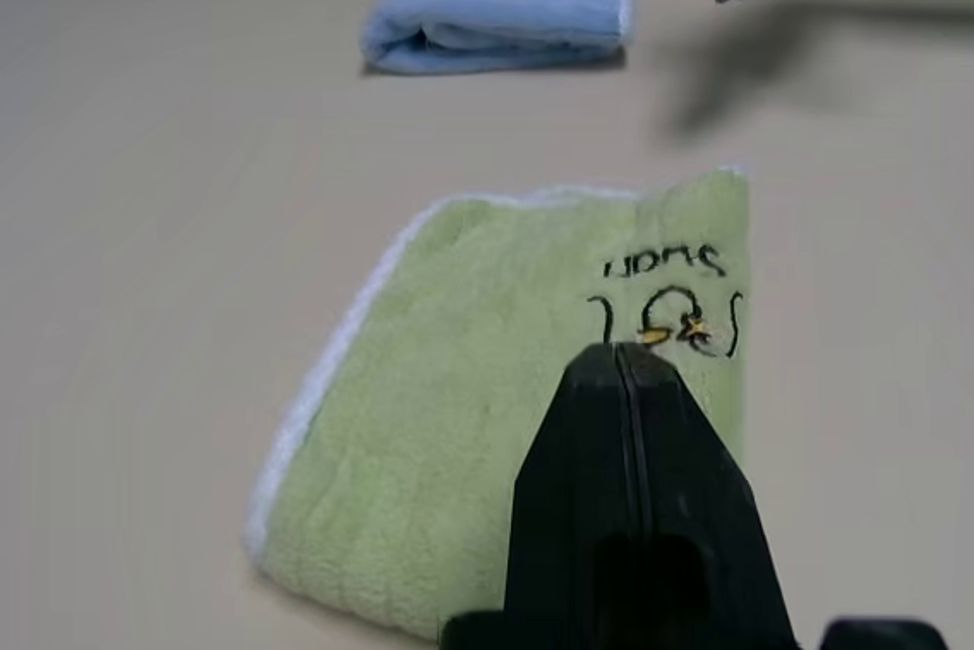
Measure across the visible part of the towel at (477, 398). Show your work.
Real size ≈ 20.7 cm
Opposite edges: (248, 545), (747, 227)
Size in the image = √((747 - 248)² + (545 - 227)²) = 592 px
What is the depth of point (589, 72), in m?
0.42
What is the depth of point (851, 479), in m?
0.21
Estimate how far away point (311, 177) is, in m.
0.36
